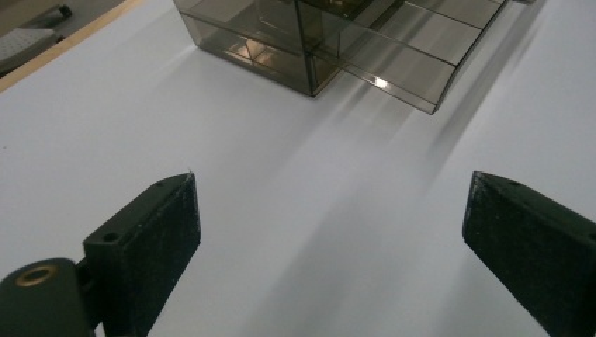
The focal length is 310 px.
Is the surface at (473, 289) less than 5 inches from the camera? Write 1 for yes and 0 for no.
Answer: 0
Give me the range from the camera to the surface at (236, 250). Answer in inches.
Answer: Maybe 7.8 inches.
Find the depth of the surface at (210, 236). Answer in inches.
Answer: Estimated at 8.1 inches.
